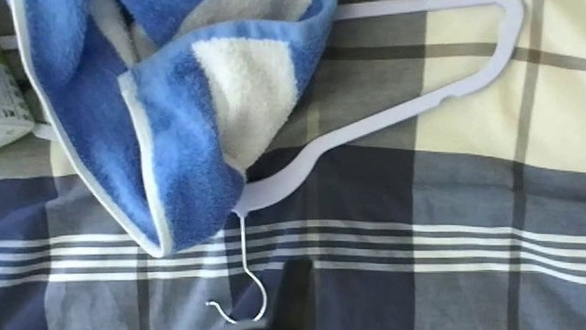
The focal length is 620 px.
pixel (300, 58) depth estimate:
16 inches.
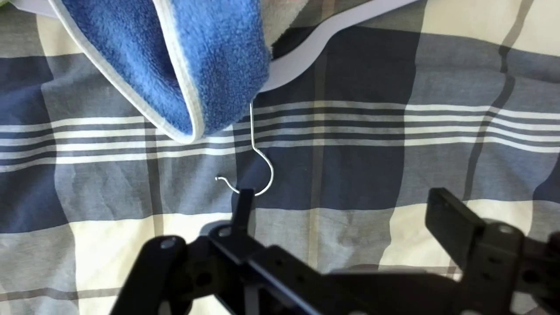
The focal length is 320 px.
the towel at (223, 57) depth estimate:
7 inches.
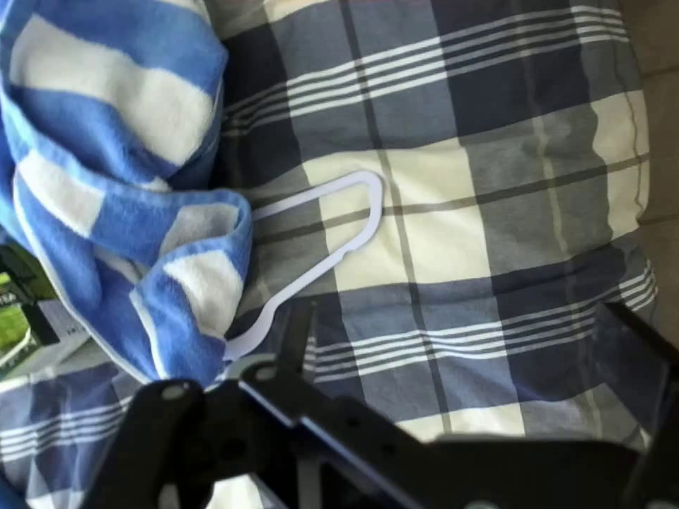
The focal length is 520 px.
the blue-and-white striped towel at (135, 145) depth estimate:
18 inches.
